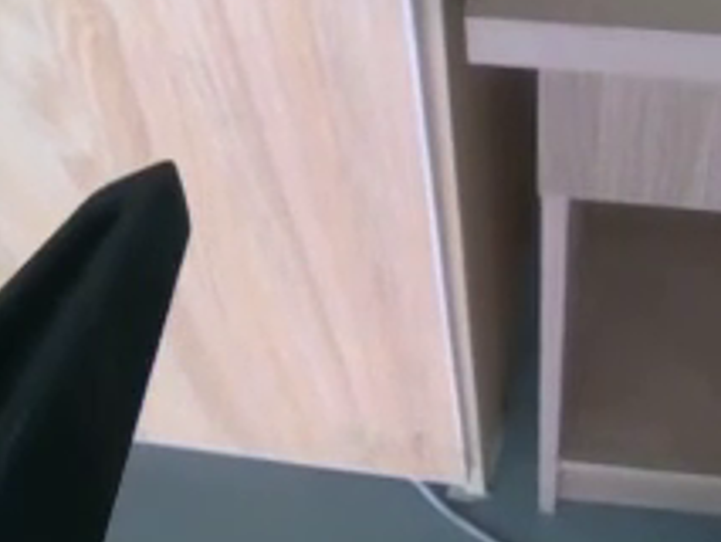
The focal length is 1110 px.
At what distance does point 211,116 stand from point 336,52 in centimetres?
9.7

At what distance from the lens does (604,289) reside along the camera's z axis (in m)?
1.051

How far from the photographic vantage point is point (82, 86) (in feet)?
2.012

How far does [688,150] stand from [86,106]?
320 millimetres

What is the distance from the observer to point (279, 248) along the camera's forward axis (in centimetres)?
71.6

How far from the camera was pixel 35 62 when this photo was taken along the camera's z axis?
0.605 metres

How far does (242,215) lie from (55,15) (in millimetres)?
170

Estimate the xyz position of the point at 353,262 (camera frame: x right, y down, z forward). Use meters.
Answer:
(-0.001, -0.005, 0.709)

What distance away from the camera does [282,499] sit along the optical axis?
44.56 inches

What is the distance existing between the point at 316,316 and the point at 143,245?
660 millimetres

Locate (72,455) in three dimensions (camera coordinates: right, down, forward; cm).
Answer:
(-2.6, 1.7, 10.8)

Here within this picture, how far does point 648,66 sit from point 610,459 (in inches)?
22.70

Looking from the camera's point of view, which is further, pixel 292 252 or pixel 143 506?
pixel 143 506

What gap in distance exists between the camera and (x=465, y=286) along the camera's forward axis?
0.719 metres

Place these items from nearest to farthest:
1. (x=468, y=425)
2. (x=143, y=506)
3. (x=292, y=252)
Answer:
(x=292, y=252) → (x=468, y=425) → (x=143, y=506)

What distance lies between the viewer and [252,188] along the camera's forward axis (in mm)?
664

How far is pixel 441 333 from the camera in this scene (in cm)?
76.7

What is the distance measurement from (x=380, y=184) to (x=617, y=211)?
0.520 m

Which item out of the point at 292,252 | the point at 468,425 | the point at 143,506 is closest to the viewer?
the point at 292,252

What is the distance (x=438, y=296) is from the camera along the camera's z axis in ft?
2.381

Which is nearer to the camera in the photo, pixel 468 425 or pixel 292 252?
pixel 292 252

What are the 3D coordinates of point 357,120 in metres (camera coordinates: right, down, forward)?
(0.000, -0.077, 0.587)
